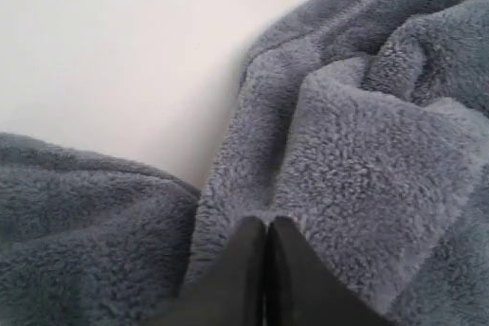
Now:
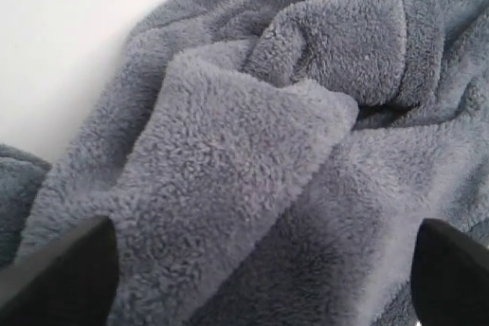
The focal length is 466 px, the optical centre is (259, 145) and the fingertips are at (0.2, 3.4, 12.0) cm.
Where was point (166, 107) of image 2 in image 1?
[313, 129]
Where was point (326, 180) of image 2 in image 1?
[479, 201]
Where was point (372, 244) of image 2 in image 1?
out of view
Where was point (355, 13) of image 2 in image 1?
[479, 27]
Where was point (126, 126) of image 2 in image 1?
[262, 146]
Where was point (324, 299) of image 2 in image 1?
[488, 323]
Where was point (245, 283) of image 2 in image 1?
[405, 304]
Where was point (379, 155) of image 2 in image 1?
out of view
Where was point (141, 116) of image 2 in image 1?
[272, 136]
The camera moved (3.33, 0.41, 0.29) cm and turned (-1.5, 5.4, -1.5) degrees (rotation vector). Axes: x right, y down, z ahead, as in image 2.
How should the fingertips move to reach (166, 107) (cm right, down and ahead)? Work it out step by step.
Match in image 1: (313, 129)
Lens distortion: small
Without the rotation = (313, 129) rotated by (1.5, -5.4, 1.5) degrees = (269, 118)
Shift in x = 269 - 166 = 103 px
Pixels from centre = 269 - 259 = 10 px
Depth = (focal length · move right - pixels from centre · move ahead) / shift = (466 · 3.33 - 10 · 0.29) / 103 = (1551.78 - 2.9) / 103 = 1548.88 / 103 = 15.0 cm
Right of the camera = (x - centre x) · depth / focal length = (166 - 259) · 15.0 / 466 = -3.0 cm
Down from the camera = (y - centre y) · depth / focal length = (107 - 145) · 15.0 / 466 = -1.2 cm
From the fingertips = (right, down, depth) - fingertips = (-3.0, -1.2, 15.0) - (0.2, 3.4, 12.0) = (-3.2, -4.6, 3.0) cm
Is that point where the fingertips would close? no
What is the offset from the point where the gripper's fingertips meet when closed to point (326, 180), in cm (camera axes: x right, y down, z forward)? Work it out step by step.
Match in image 1: (479, 201)
Lens distortion: small
Without the rotation = (479, 201) rotated by (1.5, -5.4, 1.5) degrees = (426, 192)
Shift in x = 426 - 326 = 100 px
Pixels from centre = 426 - 259 = 167 px
Depth = (focal length · move right - pixels from centre · move ahead) / shift = (466 · 3.33 - 167 · 0.29) / 100 = (1551.78 - 48.43) / 100 = 1503.35 / 100 = 15.0 cm
Right of the camera = (x - centre x) · depth / focal length = (326 - 259) · 15.0 / 466 = 2.2 cm
Down from the camera = (y - centre y) · depth / focal length = (180 - 145) · 15.0 / 466 = 1.1 cm
From the fingertips = (right, down, depth) - fingertips = (2.2, 1.1, 15.0) - (0.2, 3.4, 12.0) = (2.0, -2.3, 3.0) cm
Is that point where the fingertips would close? no
